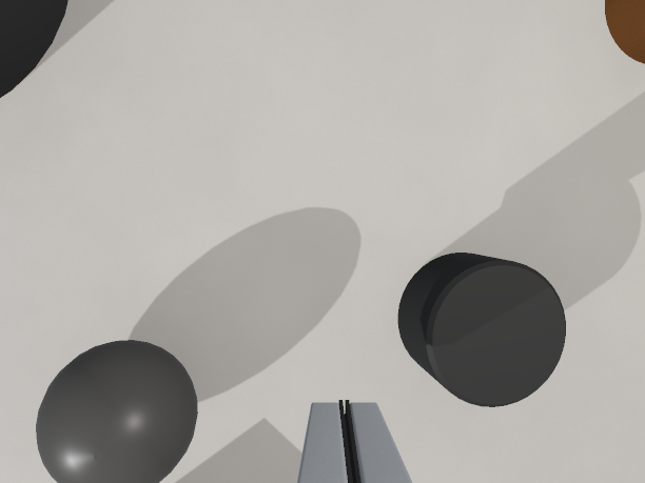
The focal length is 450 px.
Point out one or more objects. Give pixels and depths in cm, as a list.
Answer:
- cylinder (483, 327): 13.8 cm
- ball (116, 420): 10.8 cm

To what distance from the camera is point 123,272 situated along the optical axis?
145 millimetres

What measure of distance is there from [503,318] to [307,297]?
6.3cm

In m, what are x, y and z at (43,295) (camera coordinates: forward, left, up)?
(0.141, 0.090, -0.017)

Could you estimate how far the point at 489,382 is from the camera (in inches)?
5.51

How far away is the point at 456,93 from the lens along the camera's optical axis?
16.1 cm

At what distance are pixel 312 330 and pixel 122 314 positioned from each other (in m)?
0.064

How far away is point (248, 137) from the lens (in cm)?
14.9

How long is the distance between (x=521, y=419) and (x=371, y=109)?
12.9 centimetres

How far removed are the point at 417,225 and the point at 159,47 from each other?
10.5 cm

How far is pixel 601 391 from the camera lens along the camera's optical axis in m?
0.180

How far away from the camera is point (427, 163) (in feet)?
0.527

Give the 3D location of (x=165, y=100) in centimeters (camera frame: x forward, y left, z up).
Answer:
(14.3, 5.1, 4.6)

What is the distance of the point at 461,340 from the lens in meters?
0.137

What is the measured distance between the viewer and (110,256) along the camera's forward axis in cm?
14.4
